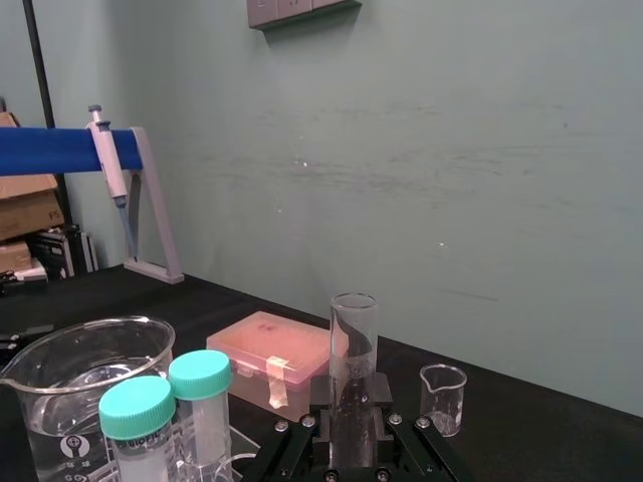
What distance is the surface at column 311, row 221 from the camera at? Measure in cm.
Depth: 91.1 cm.
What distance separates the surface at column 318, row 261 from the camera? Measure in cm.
92.8 cm or so.
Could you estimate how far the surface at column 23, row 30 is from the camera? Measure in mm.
About 1582 mm.
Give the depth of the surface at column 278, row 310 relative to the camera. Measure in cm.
About 59.8 cm from the camera.
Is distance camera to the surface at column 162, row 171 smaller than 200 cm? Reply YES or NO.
YES
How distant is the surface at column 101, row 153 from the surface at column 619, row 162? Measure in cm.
It comes to 76.7 cm.
